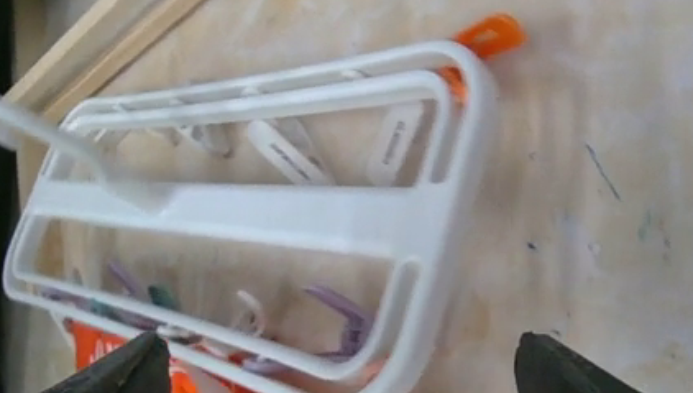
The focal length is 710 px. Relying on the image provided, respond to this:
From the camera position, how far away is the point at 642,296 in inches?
9.58

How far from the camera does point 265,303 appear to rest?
374mm

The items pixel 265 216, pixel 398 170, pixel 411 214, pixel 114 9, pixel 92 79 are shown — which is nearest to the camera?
pixel 411 214

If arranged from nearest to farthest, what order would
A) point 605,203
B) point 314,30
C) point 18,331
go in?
point 605,203 → point 314,30 → point 18,331

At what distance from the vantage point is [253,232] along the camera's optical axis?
286 millimetres

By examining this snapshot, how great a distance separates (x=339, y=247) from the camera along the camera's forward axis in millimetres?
248

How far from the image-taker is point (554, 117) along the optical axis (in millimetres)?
275

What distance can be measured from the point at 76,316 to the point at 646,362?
27.7 cm

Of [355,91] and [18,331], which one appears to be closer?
[355,91]

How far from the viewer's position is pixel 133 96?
41.6 centimetres

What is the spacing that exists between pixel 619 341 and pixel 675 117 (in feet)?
0.264

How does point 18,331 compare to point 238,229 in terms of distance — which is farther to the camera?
point 18,331

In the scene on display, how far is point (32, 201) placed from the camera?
471 mm

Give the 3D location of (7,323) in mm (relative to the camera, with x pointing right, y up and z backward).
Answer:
(-275, -103, -576)

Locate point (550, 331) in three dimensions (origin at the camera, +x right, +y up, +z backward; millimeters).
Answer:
(78, -51, -264)

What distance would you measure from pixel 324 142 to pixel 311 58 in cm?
4.6

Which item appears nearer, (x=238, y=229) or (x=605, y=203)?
(x=605, y=203)

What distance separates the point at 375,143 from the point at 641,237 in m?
0.131

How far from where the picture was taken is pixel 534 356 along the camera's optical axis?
13.3 cm

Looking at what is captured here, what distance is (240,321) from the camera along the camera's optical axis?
1.258 feet

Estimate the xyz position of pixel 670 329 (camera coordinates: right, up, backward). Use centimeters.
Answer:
(11.0, -4.5, -23.5)

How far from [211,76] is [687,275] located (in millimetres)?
292

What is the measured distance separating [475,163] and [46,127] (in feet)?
0.577
